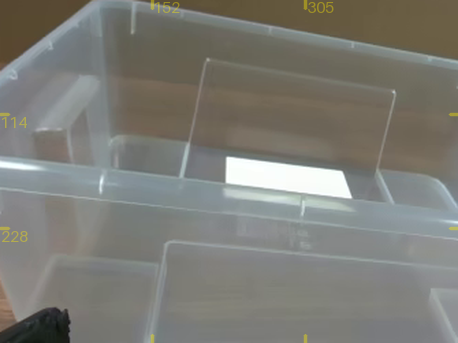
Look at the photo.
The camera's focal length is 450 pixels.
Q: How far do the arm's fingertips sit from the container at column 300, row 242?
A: approx 110 millimetres
